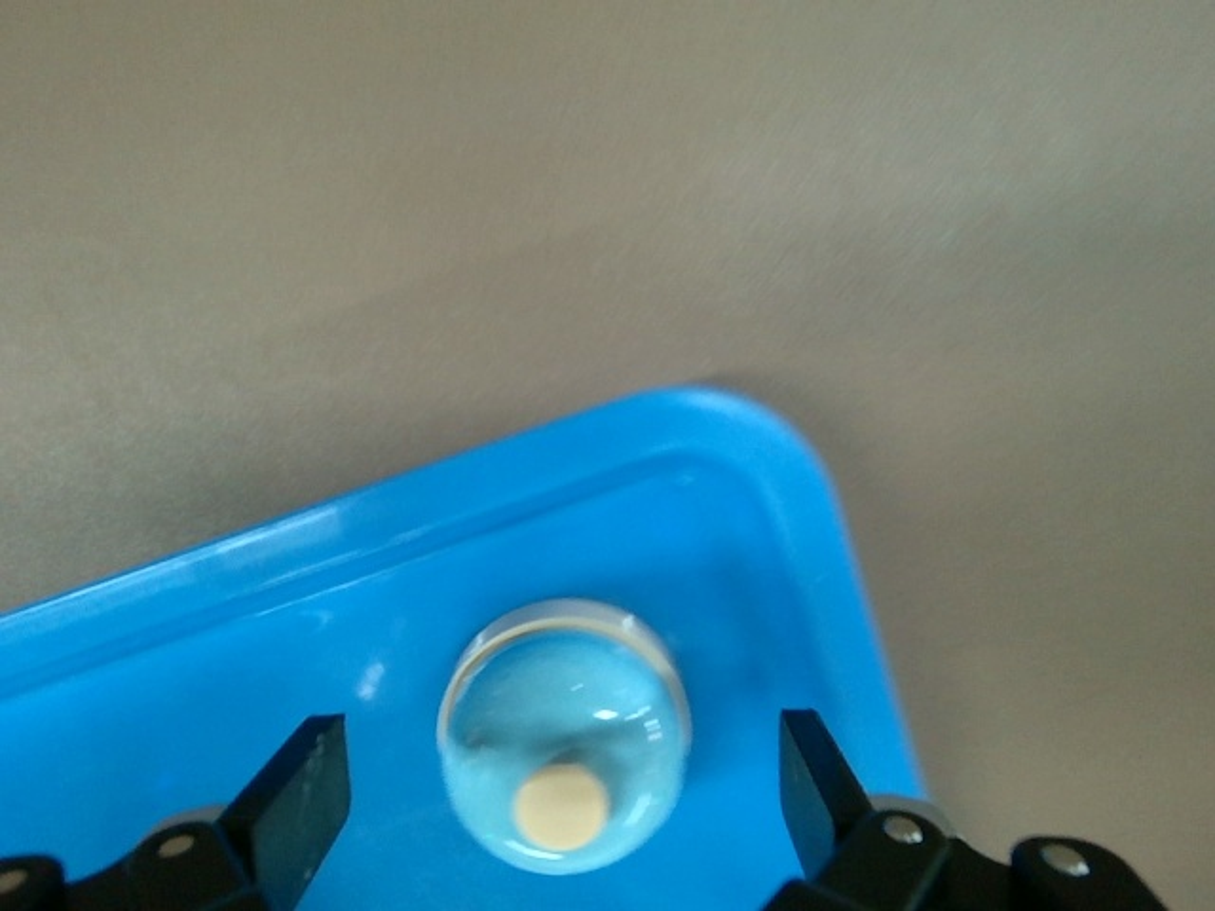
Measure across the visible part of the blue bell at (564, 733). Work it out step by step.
True size ~ 6.4 cm
Edge pixels: (538, 602), (592, 870)
Size in pixels = sqrt((592 - 538)**2 + (870 - 602)**2) = 273 px
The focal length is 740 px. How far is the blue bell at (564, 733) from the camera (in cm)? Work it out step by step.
Depth = focal length * true size / size in pixels = 740 * 6.4 / 273 = 17.3 cm
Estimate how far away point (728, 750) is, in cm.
20.3
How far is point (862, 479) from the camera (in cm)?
19.5
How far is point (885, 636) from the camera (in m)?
0.201
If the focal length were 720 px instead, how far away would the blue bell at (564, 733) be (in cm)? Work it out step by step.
Depth = focal length * true size / size in pixels = 720 * 6.4 / 273 = 16.9 cm
